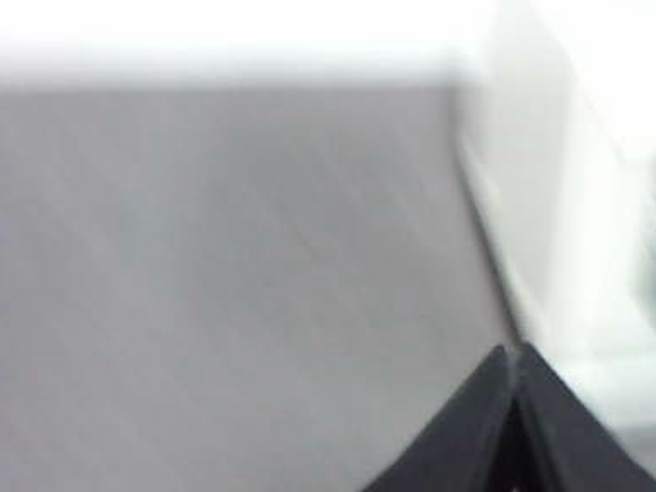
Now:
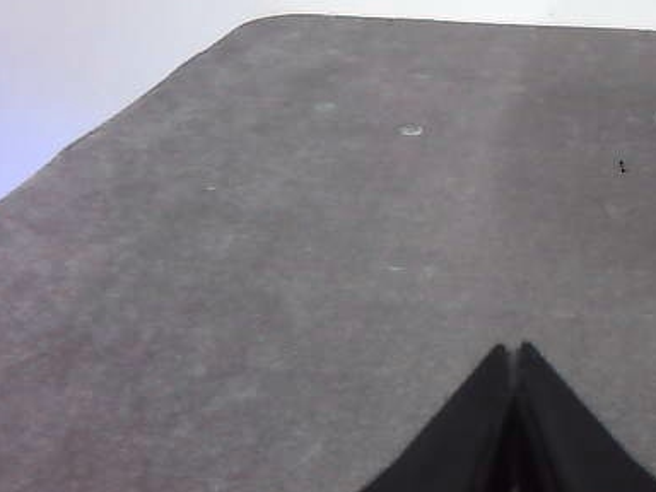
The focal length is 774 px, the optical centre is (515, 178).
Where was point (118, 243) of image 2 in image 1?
out of view
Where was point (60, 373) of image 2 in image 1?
out of view
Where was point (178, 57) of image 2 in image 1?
out of view
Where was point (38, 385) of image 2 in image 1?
out of view
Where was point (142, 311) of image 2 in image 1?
out of view
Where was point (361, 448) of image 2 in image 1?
out of view
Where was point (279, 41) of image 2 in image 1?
out of view
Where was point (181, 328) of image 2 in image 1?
out of view
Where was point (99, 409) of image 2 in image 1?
out of view
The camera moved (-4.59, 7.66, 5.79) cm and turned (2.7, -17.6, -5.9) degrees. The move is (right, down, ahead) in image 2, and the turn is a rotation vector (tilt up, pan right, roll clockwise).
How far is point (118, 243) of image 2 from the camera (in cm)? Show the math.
Same point in image 1: out of view, so can't triangulate
Depth by eye ≈ 40.3 cm
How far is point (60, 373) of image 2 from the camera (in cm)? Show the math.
Same point in image 1: out of view, so can't triangulate
Depth by eye ≈ 31.8 cm
